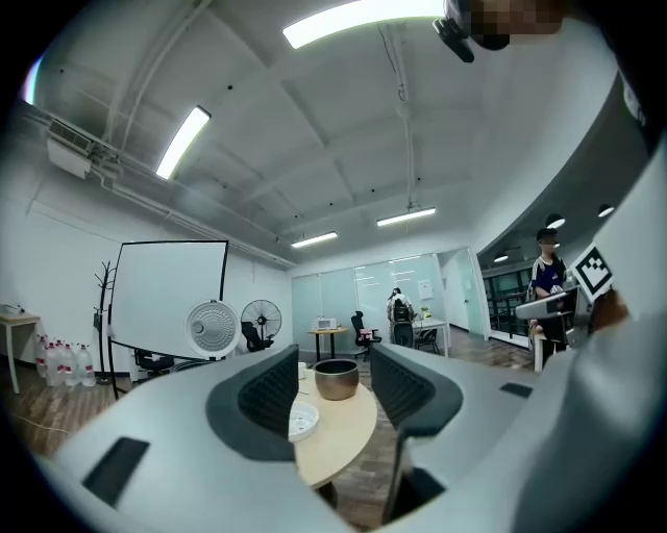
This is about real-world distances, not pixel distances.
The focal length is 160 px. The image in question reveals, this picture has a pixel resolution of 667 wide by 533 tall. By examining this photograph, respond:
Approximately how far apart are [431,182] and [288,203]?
335.3 cm

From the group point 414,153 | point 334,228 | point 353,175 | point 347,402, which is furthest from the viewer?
point 334,228

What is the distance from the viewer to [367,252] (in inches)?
168.57

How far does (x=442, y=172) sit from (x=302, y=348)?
5749 millimetres

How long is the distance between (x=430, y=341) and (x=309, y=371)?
271.0cm

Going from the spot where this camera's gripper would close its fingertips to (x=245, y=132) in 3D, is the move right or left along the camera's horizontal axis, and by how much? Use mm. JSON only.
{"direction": "left", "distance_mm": 1358}

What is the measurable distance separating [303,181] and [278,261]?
236.0 cm

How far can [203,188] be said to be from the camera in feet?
8.410

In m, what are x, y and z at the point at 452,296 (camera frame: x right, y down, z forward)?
(3.699, 0.868, 4.136)

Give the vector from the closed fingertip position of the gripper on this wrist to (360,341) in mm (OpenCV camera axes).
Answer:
(594, 1626, 3225)

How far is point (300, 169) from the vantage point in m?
2.497

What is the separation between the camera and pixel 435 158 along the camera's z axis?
93.53 inches

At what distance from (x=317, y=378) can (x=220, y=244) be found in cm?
112.2

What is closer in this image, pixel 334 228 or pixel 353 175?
pixel 353 175

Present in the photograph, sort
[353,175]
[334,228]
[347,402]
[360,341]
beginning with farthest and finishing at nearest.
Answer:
1. [334,228]
2. [360,341]
3. [353,175]
4. [347,402]

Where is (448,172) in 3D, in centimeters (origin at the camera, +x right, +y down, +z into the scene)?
(249.9, -209.3, 263.0)

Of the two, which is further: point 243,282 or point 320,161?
point 243,282

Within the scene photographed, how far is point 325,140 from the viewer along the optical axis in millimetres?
2145

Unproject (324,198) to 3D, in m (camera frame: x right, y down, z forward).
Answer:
(-0.210, -1.658, 3.506)

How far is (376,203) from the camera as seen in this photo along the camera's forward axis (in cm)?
337.5

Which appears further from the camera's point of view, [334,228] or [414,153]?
[334,228]

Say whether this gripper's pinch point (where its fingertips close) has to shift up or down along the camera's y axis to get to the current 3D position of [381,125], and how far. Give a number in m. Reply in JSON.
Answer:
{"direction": "up", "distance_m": 2.286}

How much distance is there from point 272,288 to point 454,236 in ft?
17.135

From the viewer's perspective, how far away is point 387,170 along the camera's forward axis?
276.4cm

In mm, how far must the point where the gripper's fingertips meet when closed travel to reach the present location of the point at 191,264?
1342

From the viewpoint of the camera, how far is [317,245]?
4979 millimetres

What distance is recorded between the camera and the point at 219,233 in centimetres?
264.9
